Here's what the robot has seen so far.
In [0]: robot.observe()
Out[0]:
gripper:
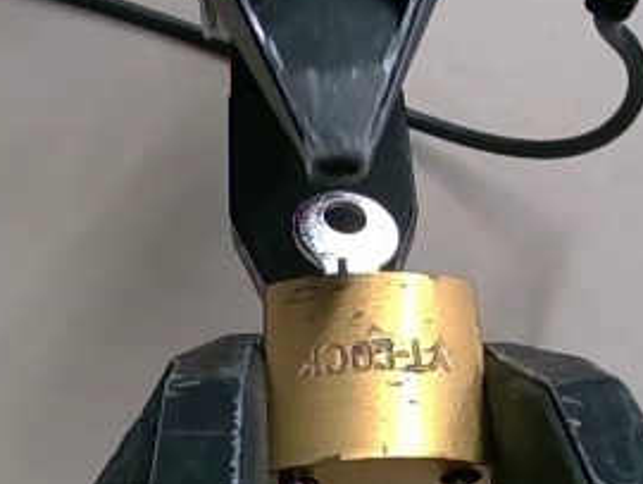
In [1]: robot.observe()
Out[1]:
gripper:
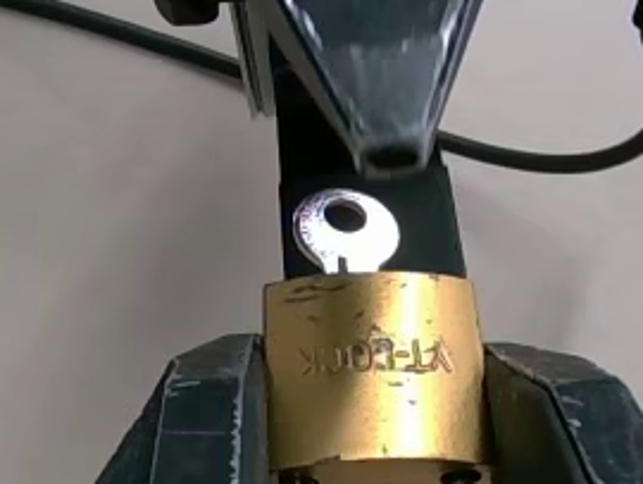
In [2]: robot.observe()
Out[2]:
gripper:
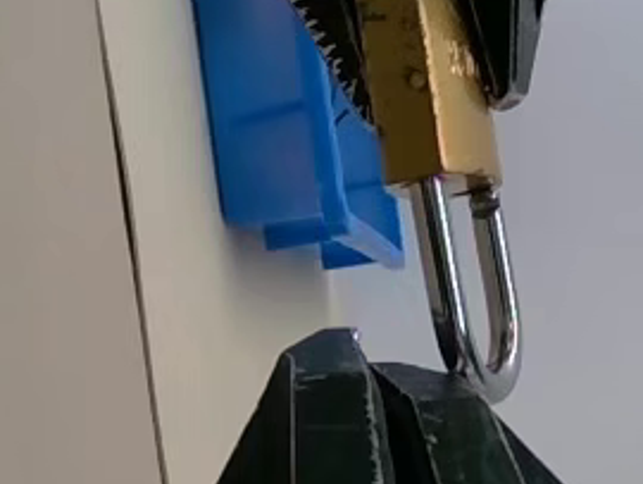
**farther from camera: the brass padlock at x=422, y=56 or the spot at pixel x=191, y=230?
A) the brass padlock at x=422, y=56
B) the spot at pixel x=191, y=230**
B

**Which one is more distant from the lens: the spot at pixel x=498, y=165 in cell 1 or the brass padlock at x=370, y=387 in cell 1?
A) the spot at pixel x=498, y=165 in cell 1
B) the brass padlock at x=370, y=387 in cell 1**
A

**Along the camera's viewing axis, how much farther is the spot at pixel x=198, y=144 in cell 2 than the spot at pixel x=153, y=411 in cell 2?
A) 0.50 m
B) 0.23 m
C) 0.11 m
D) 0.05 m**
C

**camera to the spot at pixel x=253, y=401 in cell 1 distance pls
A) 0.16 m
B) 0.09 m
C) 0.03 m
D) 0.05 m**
B

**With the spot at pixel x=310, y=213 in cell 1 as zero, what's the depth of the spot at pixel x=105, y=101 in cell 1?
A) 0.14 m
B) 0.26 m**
A

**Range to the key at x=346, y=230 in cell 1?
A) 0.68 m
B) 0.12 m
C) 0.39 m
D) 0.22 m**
B

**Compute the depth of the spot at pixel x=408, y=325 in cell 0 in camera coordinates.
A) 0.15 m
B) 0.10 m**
B

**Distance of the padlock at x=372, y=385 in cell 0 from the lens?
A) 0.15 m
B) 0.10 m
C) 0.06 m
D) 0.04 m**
B

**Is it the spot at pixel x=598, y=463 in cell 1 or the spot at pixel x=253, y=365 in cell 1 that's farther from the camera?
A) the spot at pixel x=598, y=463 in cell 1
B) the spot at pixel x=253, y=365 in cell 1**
B

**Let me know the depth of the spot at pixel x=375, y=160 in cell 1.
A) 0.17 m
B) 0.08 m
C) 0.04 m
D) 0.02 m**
B

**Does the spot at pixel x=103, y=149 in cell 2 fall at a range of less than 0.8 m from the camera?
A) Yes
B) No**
A

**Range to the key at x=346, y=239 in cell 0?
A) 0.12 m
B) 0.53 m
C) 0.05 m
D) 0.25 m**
A

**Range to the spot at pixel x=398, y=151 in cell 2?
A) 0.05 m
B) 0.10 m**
B

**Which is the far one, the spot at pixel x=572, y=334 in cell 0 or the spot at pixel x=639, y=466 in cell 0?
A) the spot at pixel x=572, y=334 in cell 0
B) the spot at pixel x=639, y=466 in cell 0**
A

